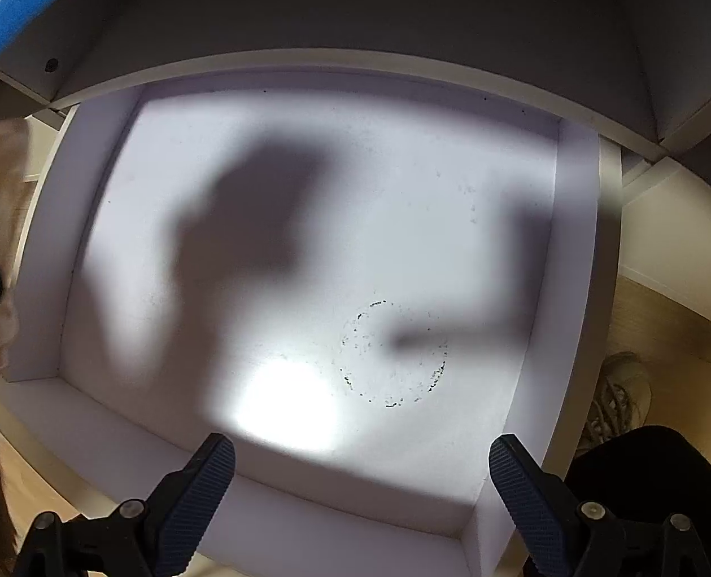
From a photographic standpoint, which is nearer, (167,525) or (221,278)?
(167,525)

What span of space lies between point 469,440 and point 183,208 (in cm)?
29.0

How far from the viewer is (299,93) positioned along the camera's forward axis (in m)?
0.271

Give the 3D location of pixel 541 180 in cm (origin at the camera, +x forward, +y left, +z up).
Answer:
(22.7, -13.7, 8.5)

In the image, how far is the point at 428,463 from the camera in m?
0.215

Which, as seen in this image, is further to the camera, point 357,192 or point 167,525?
point 357,192

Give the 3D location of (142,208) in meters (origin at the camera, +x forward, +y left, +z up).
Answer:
(0.278, 0.197, 0.081)

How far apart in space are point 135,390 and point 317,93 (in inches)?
11.88

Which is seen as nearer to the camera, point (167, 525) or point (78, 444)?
point (167, 525)

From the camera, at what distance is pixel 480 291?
22.6cm

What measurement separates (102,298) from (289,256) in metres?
0.198

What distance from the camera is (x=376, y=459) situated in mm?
221

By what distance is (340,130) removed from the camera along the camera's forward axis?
0.850 feet

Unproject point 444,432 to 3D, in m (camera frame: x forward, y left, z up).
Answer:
(0.217, -0.060, -0.097)

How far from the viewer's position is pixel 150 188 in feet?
0.920

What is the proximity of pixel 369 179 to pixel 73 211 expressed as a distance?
0.294 m

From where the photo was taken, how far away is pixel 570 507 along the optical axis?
6.4cm

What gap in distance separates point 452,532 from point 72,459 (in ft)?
0.934

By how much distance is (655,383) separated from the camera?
0.304 m

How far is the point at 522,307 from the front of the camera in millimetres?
220

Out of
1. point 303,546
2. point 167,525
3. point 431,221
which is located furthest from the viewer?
point 431,221

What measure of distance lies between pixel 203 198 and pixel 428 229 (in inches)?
7.25

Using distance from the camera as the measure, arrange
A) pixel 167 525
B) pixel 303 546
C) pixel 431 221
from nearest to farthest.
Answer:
pixel 167 525 < pixel 303 546 < pixel 431 221
